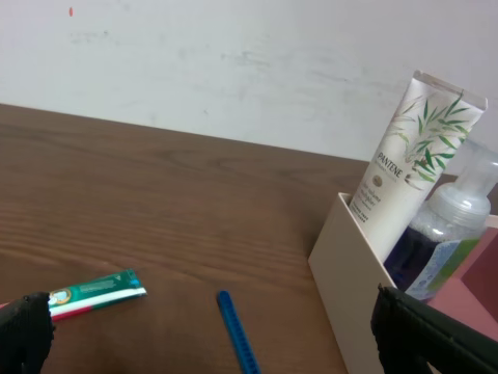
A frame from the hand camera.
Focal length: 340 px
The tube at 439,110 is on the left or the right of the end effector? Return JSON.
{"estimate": "right"}
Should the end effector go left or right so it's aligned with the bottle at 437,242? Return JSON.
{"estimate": "right"}
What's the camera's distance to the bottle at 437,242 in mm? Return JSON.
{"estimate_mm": 280}
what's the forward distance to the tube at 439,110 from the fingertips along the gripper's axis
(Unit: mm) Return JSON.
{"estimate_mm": 165}
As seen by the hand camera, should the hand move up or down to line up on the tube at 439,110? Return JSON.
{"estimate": "up"}
